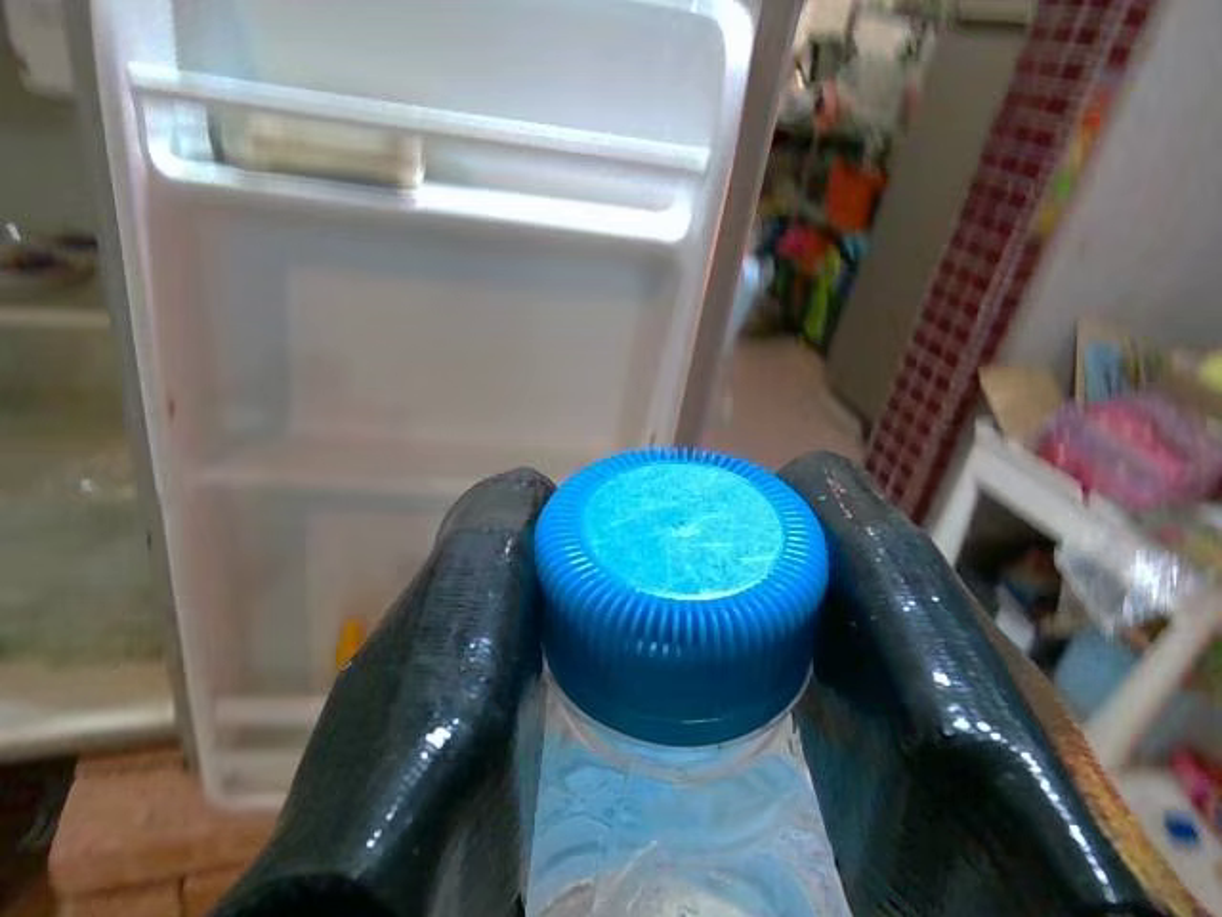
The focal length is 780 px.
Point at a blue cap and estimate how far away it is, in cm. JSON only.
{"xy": [680, 554], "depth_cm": 7.2}
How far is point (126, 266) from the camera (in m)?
0.463
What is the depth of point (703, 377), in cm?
57.1
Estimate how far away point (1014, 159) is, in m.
1.283
